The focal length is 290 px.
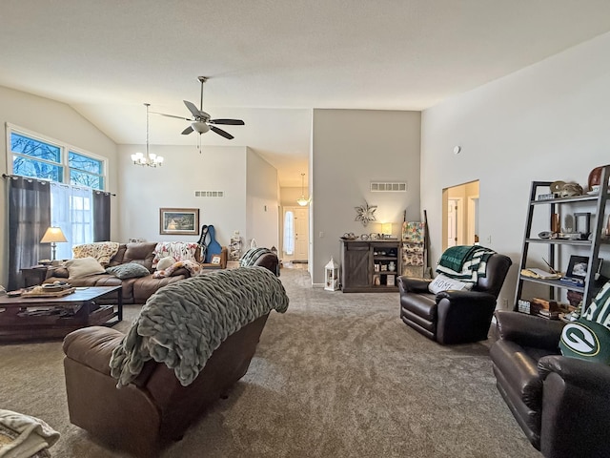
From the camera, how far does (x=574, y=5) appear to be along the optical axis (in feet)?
8.13

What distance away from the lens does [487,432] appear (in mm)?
1815

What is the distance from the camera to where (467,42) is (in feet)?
10.4

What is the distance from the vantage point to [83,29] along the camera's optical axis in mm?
3062

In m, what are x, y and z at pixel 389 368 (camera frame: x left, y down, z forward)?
(-0.75, 1.24, 2.61)

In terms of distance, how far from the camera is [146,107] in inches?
238

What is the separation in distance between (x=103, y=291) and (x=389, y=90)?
497 centimetres

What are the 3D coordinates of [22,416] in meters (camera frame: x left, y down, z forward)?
(1.06, 0.70, 1.10)

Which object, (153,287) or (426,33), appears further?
(153,287)

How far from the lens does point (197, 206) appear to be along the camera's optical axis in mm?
7555

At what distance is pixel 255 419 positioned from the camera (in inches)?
75.4

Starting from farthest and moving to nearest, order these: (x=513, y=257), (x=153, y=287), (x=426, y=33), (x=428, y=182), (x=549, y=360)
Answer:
(x=428, y=182) → (x=153, y=287) → (x=513, y=257) → (x=426, y=33) → (x=549, y=360)

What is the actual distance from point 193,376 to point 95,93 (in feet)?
18.2

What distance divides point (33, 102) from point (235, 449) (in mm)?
6502

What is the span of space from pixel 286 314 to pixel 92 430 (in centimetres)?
264

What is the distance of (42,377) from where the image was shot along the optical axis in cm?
246

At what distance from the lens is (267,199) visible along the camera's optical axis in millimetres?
9031

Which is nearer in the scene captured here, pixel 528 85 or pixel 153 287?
pixel 528 85

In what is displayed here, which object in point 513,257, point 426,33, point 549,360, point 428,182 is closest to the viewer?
point 549,360

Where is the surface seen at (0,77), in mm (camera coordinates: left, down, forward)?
(4379, -2172, 4223)

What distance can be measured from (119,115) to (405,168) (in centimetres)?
620

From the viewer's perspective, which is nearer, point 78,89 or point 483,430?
point 483,430

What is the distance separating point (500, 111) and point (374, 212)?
8.96 feet
